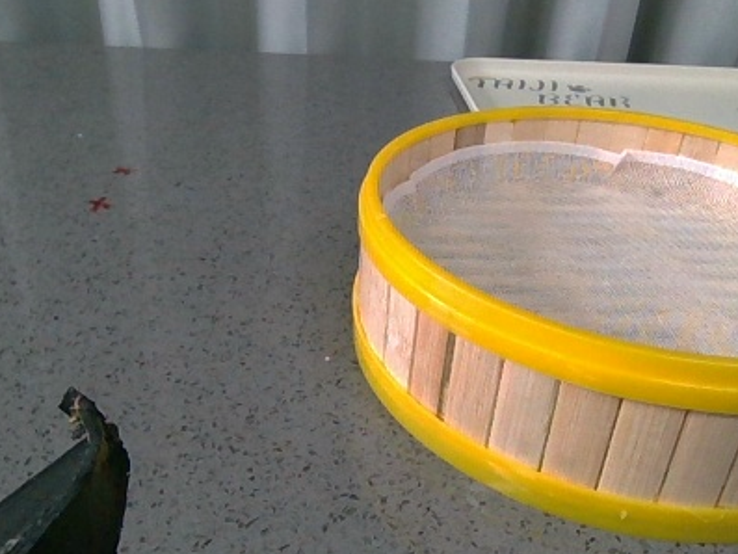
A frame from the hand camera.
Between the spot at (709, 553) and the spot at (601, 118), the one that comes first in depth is the spot at (709, 553).
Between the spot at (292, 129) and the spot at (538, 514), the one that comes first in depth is the spot at (538, 514).
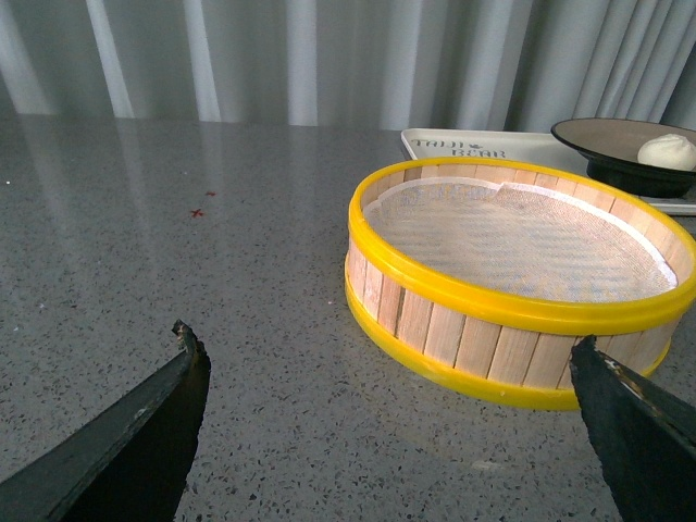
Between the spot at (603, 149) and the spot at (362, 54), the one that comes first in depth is the spot at (603, 149).
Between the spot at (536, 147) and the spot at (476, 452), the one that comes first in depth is the spot at (476, 452).
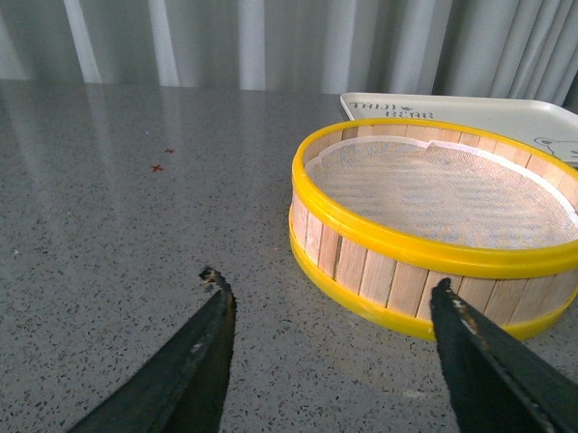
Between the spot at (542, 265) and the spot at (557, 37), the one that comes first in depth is the spot at (542, 265).
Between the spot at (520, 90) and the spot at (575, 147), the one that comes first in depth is the spot at (575, 147).
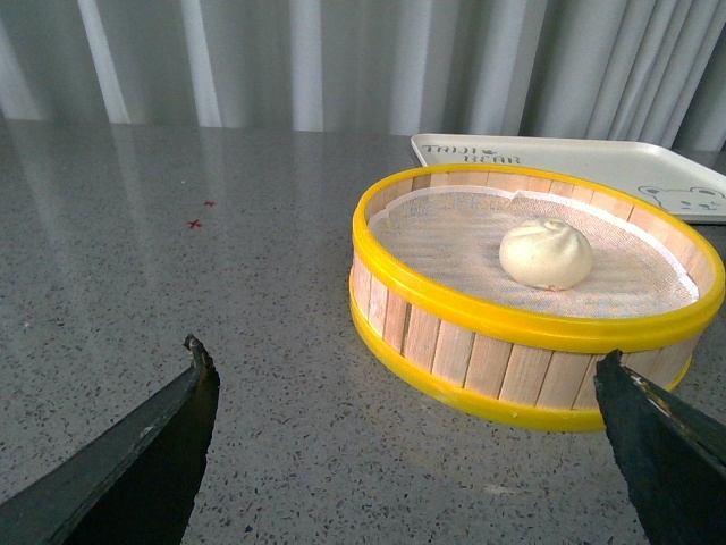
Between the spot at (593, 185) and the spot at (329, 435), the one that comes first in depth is the spot at (329, 435).
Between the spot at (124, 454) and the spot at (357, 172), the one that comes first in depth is the spot at (124, 454).
